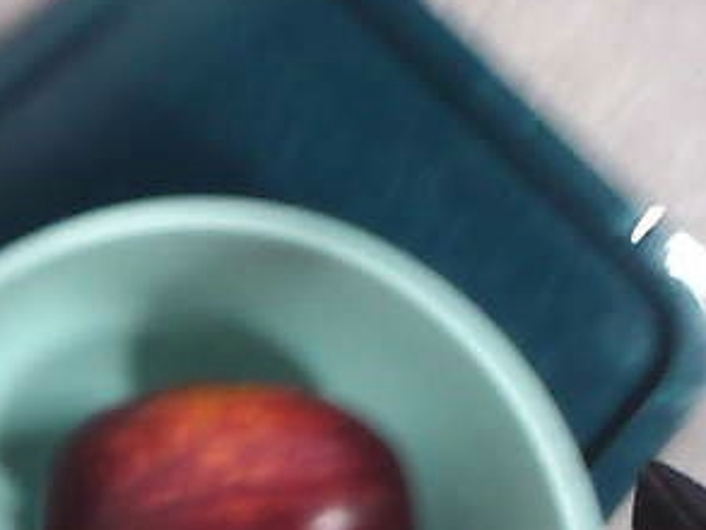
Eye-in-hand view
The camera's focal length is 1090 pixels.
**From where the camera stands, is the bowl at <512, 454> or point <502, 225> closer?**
bowl at <512, 454>

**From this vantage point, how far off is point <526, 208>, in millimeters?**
253

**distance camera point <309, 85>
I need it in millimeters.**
246

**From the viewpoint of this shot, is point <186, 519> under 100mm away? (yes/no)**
No.

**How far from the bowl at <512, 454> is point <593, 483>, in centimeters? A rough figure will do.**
5

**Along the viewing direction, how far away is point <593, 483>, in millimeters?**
240

